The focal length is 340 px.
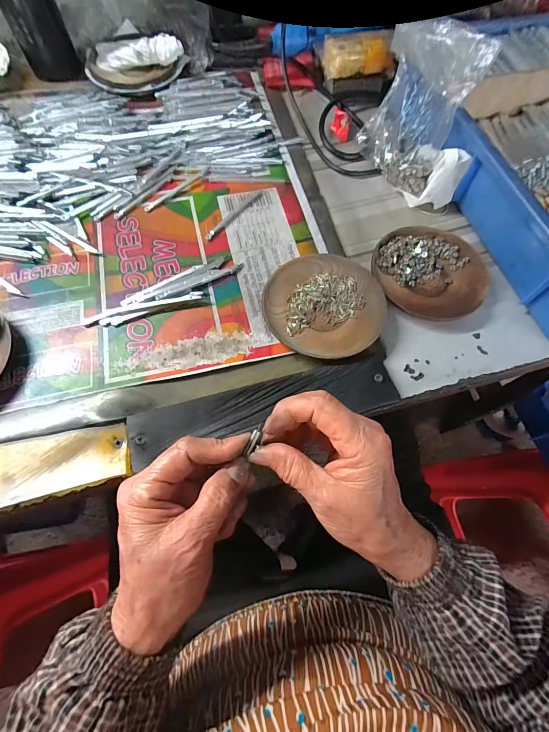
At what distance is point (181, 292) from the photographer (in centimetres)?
33.8

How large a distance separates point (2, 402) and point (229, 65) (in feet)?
1.804

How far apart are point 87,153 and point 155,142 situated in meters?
0.078

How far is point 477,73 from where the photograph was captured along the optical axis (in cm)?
31.9

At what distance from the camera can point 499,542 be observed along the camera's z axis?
2.825 feet

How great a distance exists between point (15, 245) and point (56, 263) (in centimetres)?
4.5

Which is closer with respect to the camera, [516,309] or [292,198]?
[516,309]

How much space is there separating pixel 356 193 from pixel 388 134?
7.4 centimetres

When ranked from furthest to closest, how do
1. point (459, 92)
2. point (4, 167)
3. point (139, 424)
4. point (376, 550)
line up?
point (4, 167) > point (459, 92) > point (139, 424) > point (376, 550)

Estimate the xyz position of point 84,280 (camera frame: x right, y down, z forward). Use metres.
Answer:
(-0.194, -0.087, 0.348)

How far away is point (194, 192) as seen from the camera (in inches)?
15.76

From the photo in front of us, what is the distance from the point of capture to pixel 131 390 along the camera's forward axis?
0.977 ft

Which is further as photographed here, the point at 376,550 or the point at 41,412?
the point at 41,412

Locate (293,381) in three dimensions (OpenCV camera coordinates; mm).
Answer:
(16, 13, 300)

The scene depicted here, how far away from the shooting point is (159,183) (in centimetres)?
39.9

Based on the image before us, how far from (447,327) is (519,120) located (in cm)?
30.7

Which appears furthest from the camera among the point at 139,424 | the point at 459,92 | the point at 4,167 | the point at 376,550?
the point at 4,167

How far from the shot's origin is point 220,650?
0.983ft

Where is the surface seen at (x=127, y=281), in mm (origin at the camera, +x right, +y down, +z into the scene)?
(-150, -86, 348)

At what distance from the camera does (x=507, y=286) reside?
0.362 metres

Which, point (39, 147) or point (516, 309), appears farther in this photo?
point (39, 147)

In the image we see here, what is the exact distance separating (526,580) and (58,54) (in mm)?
1345

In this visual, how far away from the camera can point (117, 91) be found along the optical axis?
0.453 m
